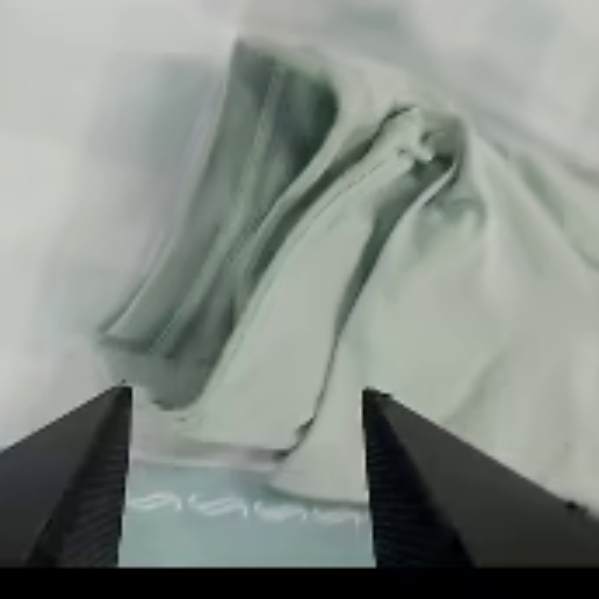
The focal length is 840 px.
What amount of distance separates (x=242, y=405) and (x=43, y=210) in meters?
0.13

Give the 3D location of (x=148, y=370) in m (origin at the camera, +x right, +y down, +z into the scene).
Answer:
(-0.062, 0.029, 0.343)

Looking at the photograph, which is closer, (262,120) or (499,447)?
(262,120)

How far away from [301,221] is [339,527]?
0.17 metres

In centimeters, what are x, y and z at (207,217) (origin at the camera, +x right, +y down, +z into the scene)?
(-3.6, -3.2, 32.6)

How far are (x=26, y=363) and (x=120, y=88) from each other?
0.359 feet

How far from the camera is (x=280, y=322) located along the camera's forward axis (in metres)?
0.37

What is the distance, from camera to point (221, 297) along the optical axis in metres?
0.34

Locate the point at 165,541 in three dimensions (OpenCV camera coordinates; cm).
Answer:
(-6.0, 10.9, 37.5)

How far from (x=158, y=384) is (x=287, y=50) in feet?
0.47

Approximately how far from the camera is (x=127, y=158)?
305 millimetres

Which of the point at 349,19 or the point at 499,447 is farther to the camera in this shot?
the point at 499,447

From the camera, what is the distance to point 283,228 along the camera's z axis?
34.3 centimetres

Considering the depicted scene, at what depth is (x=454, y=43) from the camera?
1.178 feet

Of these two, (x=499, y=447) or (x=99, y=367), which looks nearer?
(x=99, y=367)

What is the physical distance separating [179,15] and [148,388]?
14.9cm

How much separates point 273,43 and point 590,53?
170 mm

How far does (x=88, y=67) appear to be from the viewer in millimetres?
288

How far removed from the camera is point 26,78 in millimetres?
280

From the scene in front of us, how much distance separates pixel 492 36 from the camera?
0.37 m

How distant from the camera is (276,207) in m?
0.33
